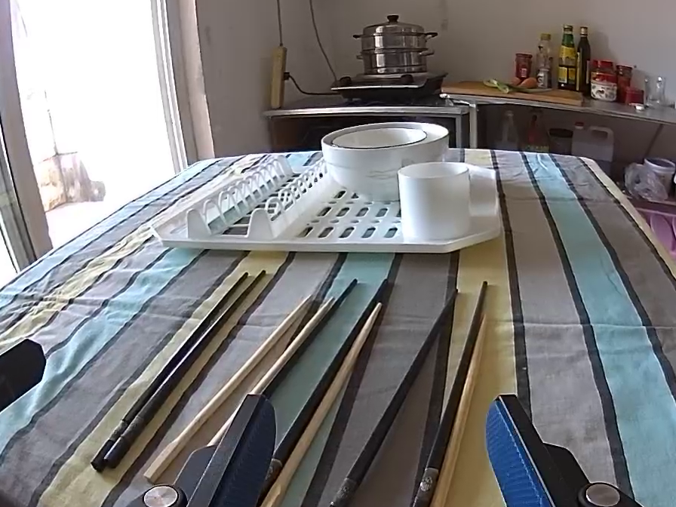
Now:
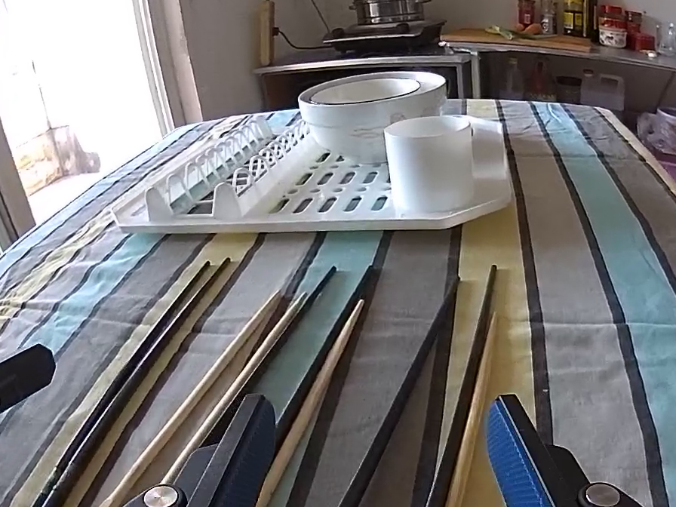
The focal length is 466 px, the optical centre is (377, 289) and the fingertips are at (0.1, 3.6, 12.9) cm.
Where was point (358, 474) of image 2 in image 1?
[380, 422]
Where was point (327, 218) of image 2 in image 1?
[348, 242]
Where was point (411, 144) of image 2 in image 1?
[420, 184]
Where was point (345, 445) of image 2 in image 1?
[370, 403]
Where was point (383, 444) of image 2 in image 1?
[398, 405]
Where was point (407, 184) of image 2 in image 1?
[416, 217]
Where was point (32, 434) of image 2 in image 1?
[93, 399]
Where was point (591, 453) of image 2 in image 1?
[560, 412]
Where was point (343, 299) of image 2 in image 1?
[364, 303]
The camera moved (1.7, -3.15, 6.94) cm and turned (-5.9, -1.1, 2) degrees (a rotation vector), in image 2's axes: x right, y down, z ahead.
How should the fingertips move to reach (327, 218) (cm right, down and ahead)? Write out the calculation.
Same point in image 1: (348, 242)
Lens distortion: small
With the camera's turn undone = (348, 242) rotated by (5.9, 1.1, -2) degrees = (354, 194)
Parallax in x = 354 - 327 = 27 px
Pixels from centre = 354 - 377 = -23 px
Depth = (focal length * move right - pixels from centre * move ahead) / parallax = (466 * 1.7 - (-23) * 6.94) / 27 = (792.2 - (-159.62)) / 27 = 951.82 / 27 = 35.3 cm
Right of the camera = (x - centre x) * depth / focal length = (327 - 377) * 35.3 / 466 = -3.8 cm
Down from the camera = (y - centre y) * depth / focal length = (218 - 289) * 35.3 / 466 = -5.4 cm
Offset = (right, down, depth) - fingertips = (-3.8, -5.4, 35.3) - (0.1, 3.6, 12.9) = (-3.9, -9.0, 22.4) cm
Between the fingers? no
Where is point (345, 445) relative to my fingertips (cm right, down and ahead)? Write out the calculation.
Same point in image 1: (370, 403)
Lens distortion: small
With the camera's turn undone = (370, 403) rotated by (5.9, 1.1, -2) degrees = (382, 353)
Parallax in y = 353 - 445 = -92 px
Pixels from centre = 353 - 289 = 64 px
Depth = (focal length * move down - pixels from centre * move ahead) / parallax = (466 * (-3.15) - 64 * 6.94) / (-92) = (-1467.9 - 444.16) / (-92) = -1912.06 / (-92) = 20.8 cm
Right of the camera ≈ -1.5 cm
Down from the camera ≈ 7.3 cm
Offset = (right, down, depth) - fingertips = (-1.5, 7.3, 20.8) - (0.1, 3.6, 12.9) = (-1.6, 3.7, 7.9) cm
Between the fingers? no
